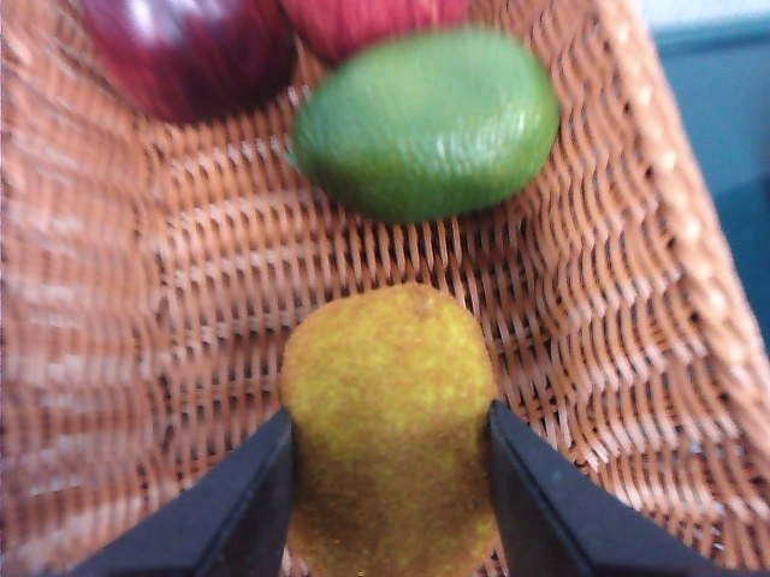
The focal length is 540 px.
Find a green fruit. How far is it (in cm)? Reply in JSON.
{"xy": [427, 119], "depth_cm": 15.3}
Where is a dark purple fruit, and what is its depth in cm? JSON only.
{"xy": [194, 48], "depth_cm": 16.2}
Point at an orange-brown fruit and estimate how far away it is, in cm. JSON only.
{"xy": [391, 420], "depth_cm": 10.9}
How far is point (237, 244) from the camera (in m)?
0.19
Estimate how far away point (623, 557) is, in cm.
6.8
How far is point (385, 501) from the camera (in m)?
0.11
